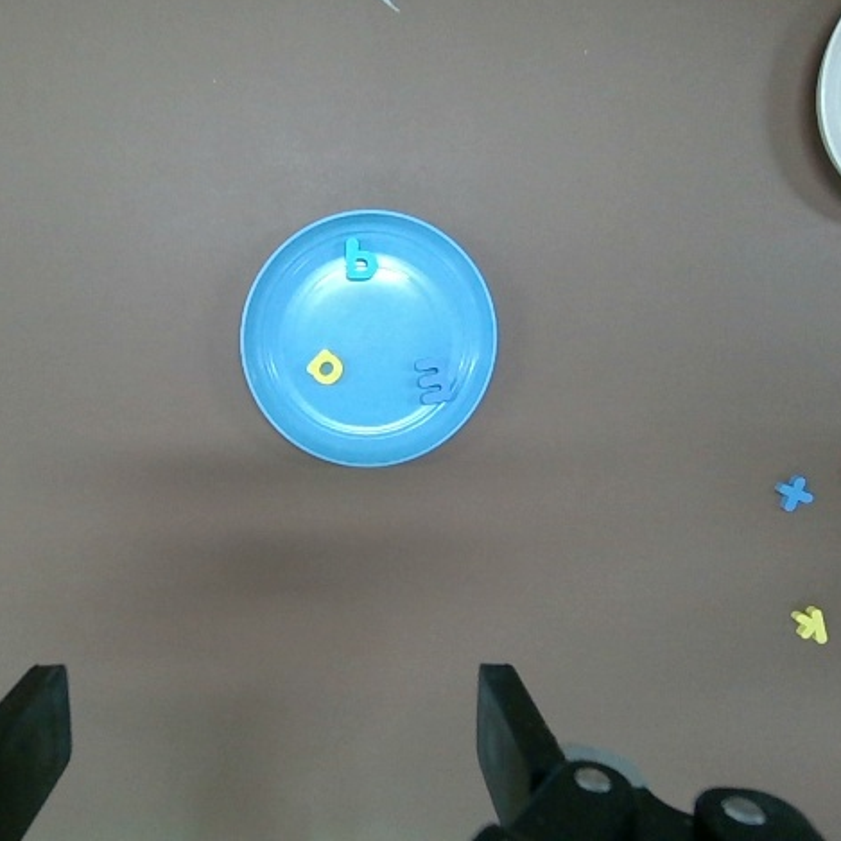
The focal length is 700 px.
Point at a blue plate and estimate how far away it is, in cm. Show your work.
Pixel: (368, 316)
Edges: (368, 210), (368, 465)
Span in pixels = 465 - 210 = 255 px
Actual span ~ 19.6 cm
Depth = focal length * actual span / span in pixels = 700 * 19.6 / 255 = 53.8 cm
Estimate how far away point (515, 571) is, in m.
0.590
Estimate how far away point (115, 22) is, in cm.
51.7
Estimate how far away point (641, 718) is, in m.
0.614
